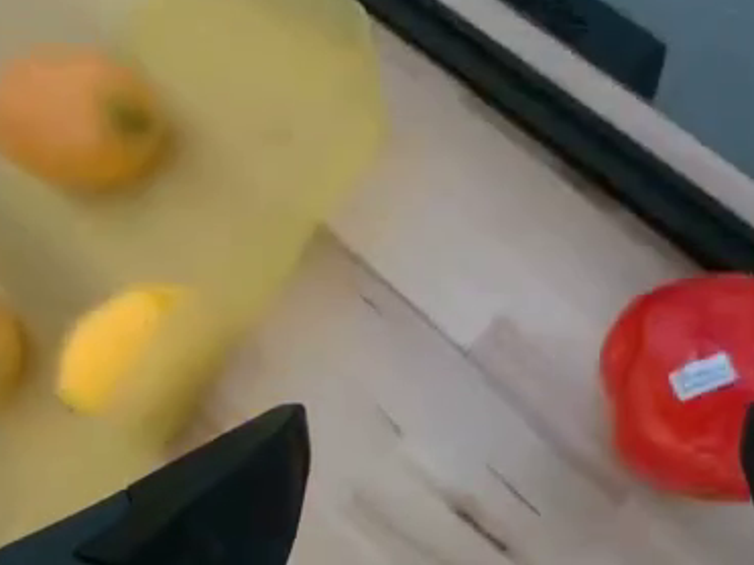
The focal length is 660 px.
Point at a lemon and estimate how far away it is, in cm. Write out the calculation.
Position in the image: (112, 336)
Edges: (66, 402), (146, 285)
Size in pixels = √((146 − 66)² + (402 − 285)²) = 142 px
Real size ≈ 5.7 cm
Depth = focal length × real size / size in pixels = 660 × 5.7 / 142 = 26.5 cm
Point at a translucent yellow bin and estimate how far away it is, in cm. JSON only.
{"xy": [246, 43], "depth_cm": 34.3}
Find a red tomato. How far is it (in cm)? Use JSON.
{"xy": [708, 340], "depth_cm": 21.9}
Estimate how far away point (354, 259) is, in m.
0.310
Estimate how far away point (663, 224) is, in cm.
28.4
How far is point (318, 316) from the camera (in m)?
0.307
